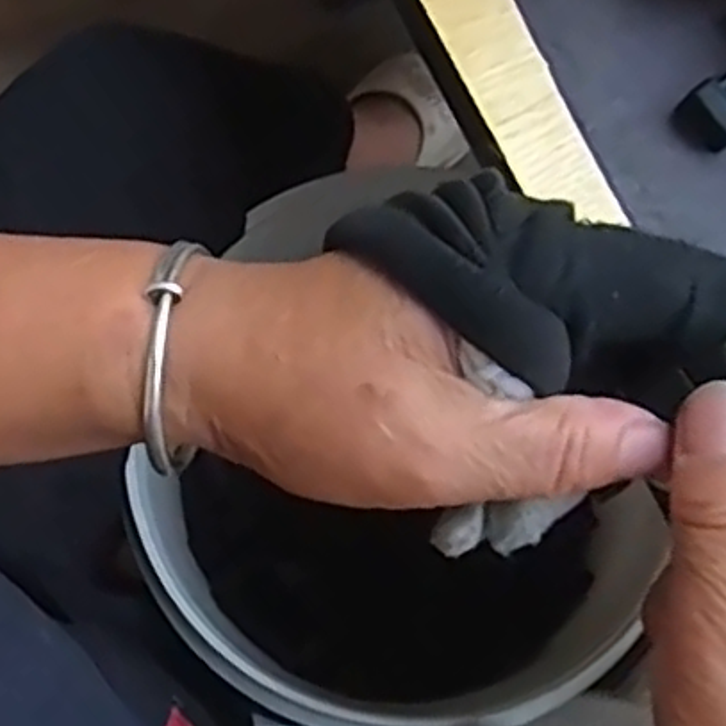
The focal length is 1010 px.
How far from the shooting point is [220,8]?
948 millimetres

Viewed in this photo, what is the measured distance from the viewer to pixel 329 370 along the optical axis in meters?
0.213

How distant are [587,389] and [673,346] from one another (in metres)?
0.021

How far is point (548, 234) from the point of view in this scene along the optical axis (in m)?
0.213

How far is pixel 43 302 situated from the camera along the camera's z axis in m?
0.239

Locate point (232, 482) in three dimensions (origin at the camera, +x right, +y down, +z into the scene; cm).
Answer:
(-7.9, 7.2, 61.2)

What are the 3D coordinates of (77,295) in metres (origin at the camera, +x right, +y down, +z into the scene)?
(-0.068, -0.016, 0.238)

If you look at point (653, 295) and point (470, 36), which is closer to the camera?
point (653, 295)

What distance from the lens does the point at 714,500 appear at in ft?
0.698

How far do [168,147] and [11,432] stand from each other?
270 millimetres

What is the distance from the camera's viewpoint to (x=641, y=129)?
1.079 feet

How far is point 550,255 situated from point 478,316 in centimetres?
2.1

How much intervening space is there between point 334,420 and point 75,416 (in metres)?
0.070

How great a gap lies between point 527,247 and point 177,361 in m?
0.082

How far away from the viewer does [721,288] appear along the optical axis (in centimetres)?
21.6

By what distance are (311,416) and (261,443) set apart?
1.5 centimetres

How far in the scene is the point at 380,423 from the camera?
8.29 inches

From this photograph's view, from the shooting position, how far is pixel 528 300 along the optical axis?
0.210 m

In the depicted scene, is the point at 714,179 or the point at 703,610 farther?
the point at 714,179

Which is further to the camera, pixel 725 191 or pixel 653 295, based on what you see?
pixel 725 191

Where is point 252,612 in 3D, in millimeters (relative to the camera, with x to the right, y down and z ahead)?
(-67, 150, 611)
